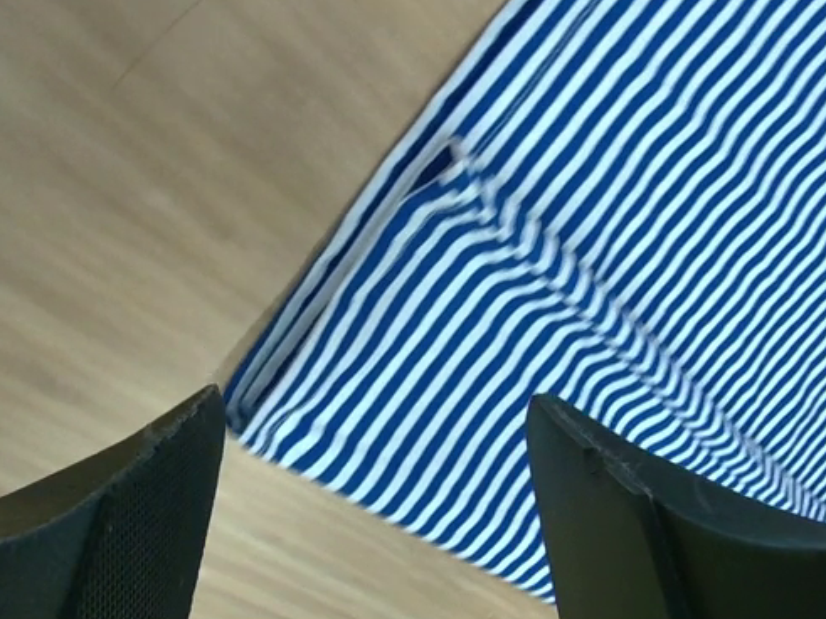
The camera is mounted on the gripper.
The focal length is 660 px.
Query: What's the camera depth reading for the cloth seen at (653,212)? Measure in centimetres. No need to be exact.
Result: Somewhere near 25 centimeters.
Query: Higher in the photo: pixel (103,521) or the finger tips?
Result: The finger tips are higher in the photo.
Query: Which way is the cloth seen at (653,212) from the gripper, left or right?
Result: Should be right.
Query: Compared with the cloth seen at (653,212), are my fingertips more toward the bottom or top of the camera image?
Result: The fingertips are nearer the bottom of the camera image than the cloth seen at (653,212).
